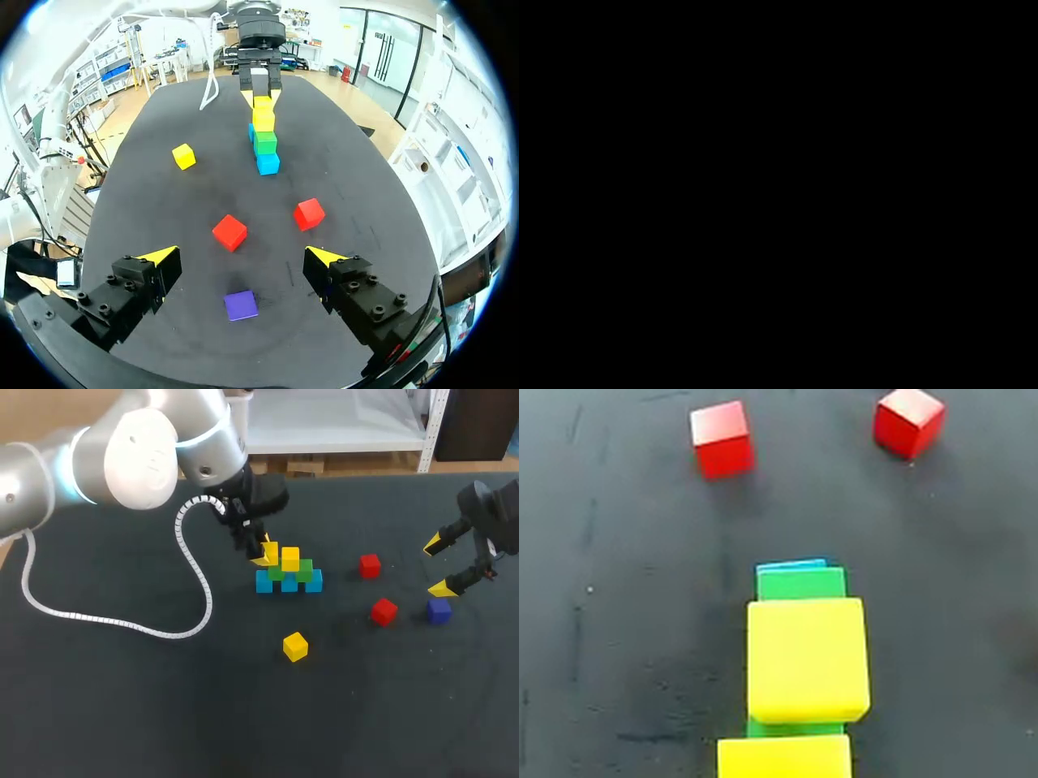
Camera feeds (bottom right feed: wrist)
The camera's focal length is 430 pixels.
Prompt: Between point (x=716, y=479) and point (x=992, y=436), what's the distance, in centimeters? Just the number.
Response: 18.5

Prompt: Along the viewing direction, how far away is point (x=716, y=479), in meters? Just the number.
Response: 0.247

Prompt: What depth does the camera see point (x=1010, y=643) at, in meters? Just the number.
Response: 0.193

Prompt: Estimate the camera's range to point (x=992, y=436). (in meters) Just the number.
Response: 0.254

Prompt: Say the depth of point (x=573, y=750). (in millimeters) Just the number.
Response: 182

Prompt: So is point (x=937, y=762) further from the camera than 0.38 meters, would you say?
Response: no

